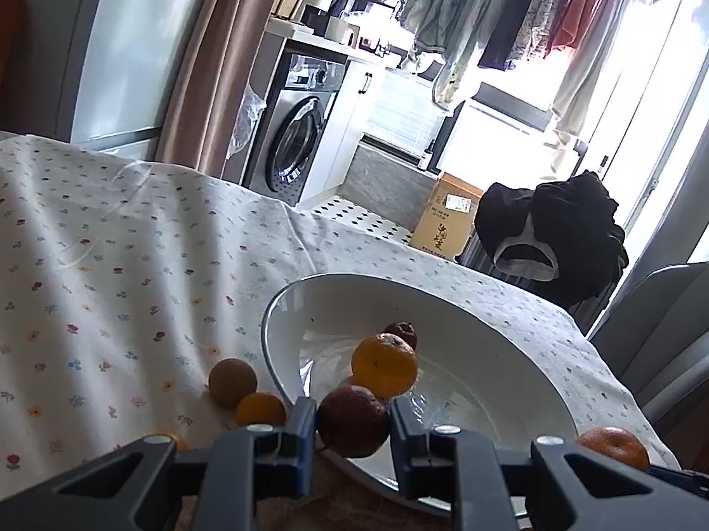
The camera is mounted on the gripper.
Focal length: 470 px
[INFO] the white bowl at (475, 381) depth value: 33 centimetres
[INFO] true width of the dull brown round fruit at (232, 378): 3 centimetres
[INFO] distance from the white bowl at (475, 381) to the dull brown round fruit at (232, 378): 18 centimetres
